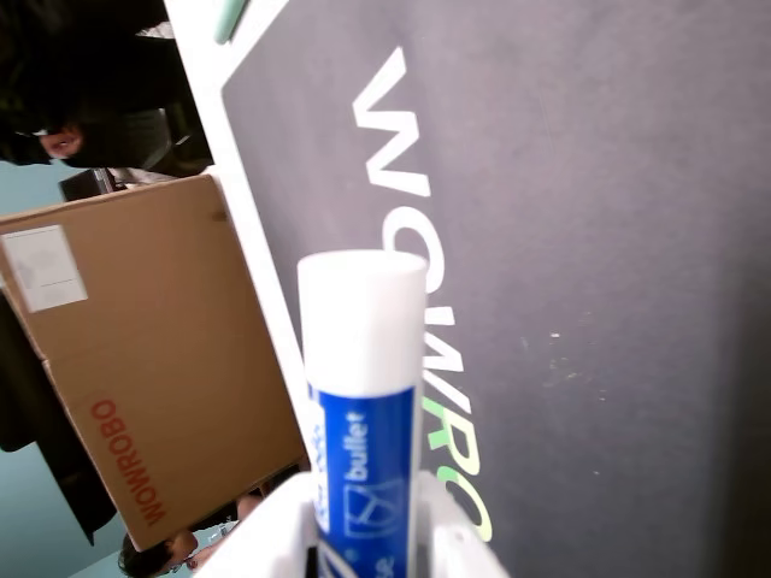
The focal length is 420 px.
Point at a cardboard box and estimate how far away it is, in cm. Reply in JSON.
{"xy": [133, 360], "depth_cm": 45.9}
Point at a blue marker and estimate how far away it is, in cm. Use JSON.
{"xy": [360, 396], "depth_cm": 7.1}
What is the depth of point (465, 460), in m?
0.199
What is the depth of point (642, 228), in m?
0.099
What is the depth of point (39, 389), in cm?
43.4
